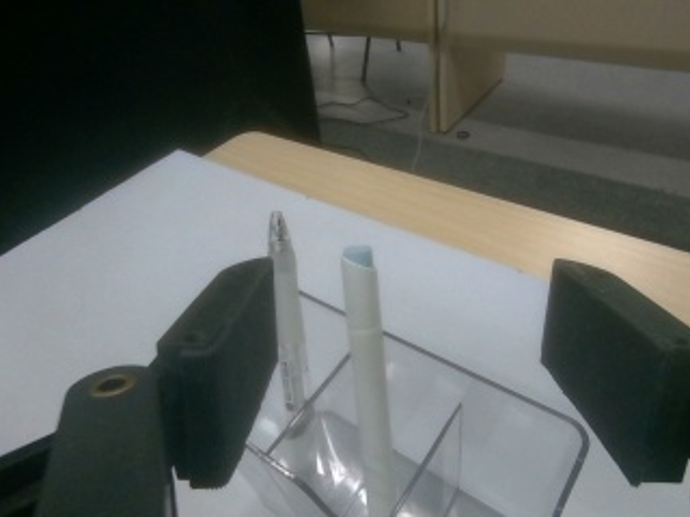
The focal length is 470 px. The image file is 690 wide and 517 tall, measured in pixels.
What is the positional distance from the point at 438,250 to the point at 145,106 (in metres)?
0.91

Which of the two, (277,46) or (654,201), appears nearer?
(277,46)

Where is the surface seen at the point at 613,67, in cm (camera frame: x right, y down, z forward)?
(122.1, -86.8, 205.9)

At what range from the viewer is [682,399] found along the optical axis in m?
0.07

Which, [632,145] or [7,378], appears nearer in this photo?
[7,378]

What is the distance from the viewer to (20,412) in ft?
0.99

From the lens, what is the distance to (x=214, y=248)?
1.298 ft

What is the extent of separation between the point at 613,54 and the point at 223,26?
1.11 metres

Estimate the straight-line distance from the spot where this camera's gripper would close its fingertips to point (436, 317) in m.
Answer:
0.20

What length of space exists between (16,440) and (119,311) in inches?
4.00

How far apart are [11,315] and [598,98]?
2.10 meters

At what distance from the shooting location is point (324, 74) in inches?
94.43

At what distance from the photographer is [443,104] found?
171.3cm

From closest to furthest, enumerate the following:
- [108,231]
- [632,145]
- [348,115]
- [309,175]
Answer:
1. [108,231]
2. [309,175]
3. [632,145]
4. [348,115]

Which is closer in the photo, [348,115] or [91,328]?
[91,328]

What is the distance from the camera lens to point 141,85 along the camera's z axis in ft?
3.35

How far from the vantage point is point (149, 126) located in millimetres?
1061

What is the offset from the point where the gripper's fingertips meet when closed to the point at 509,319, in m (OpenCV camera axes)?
(0.092, 0.033, 0.185)

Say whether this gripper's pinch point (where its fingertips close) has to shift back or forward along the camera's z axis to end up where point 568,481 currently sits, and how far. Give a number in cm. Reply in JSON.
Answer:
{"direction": "forward", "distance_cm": 2.3}

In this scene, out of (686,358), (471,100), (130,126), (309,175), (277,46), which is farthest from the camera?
(471,100)

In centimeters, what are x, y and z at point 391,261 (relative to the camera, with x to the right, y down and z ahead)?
(3.5, 0.2, 35.3)

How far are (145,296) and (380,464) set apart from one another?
0.850ft

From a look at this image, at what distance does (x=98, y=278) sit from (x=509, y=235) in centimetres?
33.9

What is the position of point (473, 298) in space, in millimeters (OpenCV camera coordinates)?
(87, 27, 314)

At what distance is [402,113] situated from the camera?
77.84 inches

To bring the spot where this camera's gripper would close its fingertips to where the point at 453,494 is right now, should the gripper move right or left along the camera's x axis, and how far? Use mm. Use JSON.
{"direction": "right", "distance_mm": 36}

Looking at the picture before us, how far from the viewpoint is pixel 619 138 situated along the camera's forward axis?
163.5 centimetres
